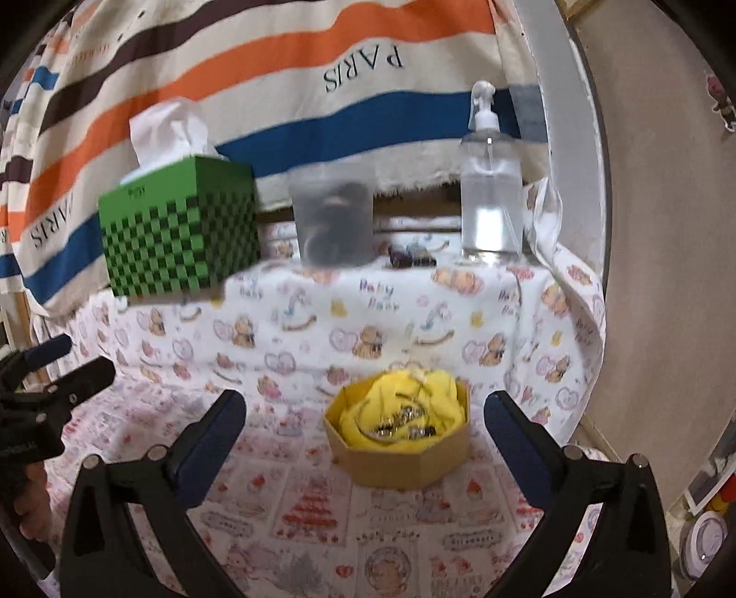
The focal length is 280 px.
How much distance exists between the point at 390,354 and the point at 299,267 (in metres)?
0.128

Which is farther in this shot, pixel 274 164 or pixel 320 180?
pixel 274 164

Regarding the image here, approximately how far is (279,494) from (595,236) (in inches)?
15.78

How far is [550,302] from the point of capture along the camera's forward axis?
238 millimetres

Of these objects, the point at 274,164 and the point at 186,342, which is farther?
the point at 274,164

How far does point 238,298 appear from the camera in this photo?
26.6 centimetres

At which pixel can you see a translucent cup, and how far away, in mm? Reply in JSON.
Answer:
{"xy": [334, 216], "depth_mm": 254}

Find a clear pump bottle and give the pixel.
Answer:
(491, 184)

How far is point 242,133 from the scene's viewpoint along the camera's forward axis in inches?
11.27

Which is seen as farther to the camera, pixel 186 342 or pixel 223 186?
pixel 186 342

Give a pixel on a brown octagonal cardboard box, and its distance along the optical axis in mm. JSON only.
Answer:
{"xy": [399, 462], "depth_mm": 170}

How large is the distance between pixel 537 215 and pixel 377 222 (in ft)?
0.628

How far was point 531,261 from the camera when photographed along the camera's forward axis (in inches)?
10.13

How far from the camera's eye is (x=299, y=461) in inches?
8.48

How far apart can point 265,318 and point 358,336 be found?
95mm

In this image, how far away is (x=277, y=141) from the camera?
29.5 cm

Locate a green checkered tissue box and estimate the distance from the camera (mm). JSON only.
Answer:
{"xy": [180, 235], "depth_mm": 222}

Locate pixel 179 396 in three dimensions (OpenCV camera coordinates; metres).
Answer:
(-0.239, 0.111, 0.293)

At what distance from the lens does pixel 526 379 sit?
0.813 ft

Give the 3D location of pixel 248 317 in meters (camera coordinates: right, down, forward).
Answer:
(-0.120, 0.007, 0.271)

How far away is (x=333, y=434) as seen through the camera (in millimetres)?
199
